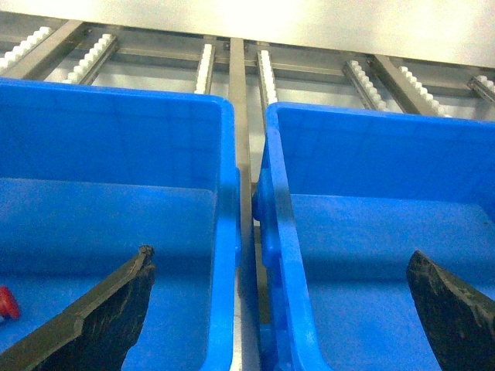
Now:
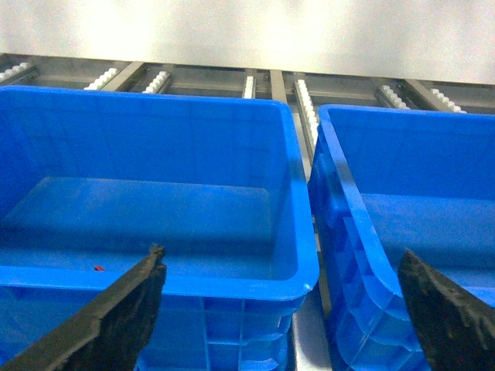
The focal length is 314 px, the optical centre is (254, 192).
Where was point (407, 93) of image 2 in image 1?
[376, 70]
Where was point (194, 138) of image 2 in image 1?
[123, 137]
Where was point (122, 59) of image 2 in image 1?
[56, 15]
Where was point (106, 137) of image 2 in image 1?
[13, 132]
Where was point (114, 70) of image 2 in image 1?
[47, 30]
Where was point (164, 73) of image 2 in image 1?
[108, 37]
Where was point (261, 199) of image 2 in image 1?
[205, 204]
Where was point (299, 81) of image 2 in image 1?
[262, 52]
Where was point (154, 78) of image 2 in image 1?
[95, 42]
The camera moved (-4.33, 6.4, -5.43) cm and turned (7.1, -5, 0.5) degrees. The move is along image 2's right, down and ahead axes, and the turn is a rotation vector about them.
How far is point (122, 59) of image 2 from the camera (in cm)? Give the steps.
In image 1: (56, 15)
Lens distortion: small
Without the rotation = (56, 15) rotated by (-7.1, 5, -0.5) degrees = (101, 71)
Disparity in x = 101 − 122 = -21 px
Pixels from centre = 101 − 254 = -153 px
Depth = (focal length × move right − pixels from centre × move ahead) ÷ disparity = (314 × (-4.33) − (-153) × (-5.43)) ÷ (-21) = (-1359.62 − 830.79) ÷ (-21) = -2190.41 ÷ (-21) = 104.3 cm
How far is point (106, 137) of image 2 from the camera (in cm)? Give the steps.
In image 1: (13, 132)
Lens distortion: small
Without the rotation = (13, 132) rotated by (-7.1, 5, -0.5) degrees = (57, 176)
Disparity in x = 57 − 106 = -49 px
Pixels from centre = 57 − 254 = -197 px
Depth = (focal length × move right − pixels from centre × move ahead) ÷ disparity = (314 × (-4.33) − (-197) × (-5.43)) ÷ (-49) = (-1359.62 − 1069.71) ÷ (-49) = -2429.33 ÷ (-49) = 49.6 cm
